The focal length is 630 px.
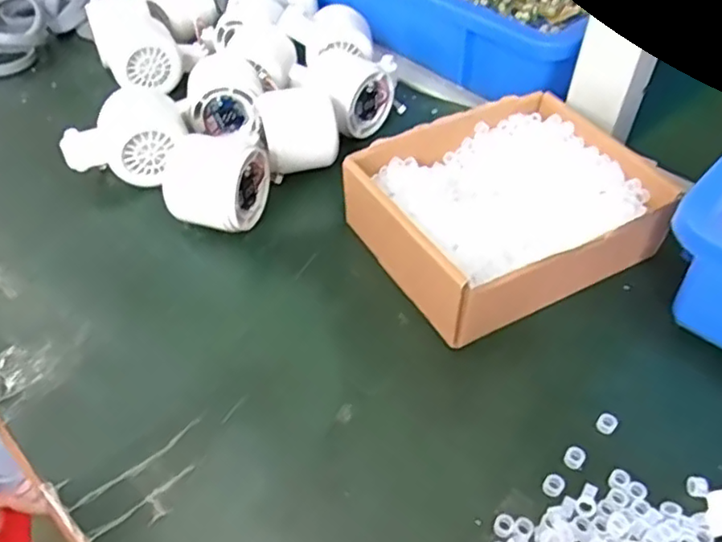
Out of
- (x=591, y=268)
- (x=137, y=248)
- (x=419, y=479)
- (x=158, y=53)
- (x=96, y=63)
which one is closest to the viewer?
(x=419, y=479)

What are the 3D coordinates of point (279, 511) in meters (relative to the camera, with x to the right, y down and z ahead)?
(-0.038, 0.112, 0.290)

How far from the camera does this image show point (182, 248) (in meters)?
0.422

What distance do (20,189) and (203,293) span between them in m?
0.180

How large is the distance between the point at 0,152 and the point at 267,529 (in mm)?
378

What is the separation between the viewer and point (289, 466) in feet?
0.999

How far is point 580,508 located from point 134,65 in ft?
1.528

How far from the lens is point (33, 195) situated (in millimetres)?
456

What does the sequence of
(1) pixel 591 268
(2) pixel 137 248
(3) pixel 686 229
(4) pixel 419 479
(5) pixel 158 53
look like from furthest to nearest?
1. (5) pixel 158 53
2. (2) pixel 137 248
3. (1) pixel 591 268
4. (3) pixel 686 229
5. (4) pixel 419 479

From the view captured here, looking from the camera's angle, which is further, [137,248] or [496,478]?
[137,248]

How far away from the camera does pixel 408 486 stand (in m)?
0.301

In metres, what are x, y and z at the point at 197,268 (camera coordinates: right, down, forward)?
(-0.108, -0.002, 0.412)

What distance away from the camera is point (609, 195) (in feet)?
1.316

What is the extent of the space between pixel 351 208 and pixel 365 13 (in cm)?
28.9

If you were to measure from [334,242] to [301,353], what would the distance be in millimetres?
106

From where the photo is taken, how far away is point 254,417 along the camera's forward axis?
0.324 metres

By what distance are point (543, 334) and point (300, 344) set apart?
141 millimetres

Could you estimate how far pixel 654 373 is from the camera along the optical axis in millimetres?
348

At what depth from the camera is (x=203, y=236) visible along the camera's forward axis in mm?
431

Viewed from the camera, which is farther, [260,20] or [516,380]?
[260,20]

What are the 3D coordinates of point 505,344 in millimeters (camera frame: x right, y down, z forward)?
(83, 42, 360)

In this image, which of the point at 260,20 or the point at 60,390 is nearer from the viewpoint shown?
the point at 60,390

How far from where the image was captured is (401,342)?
1.187 ft
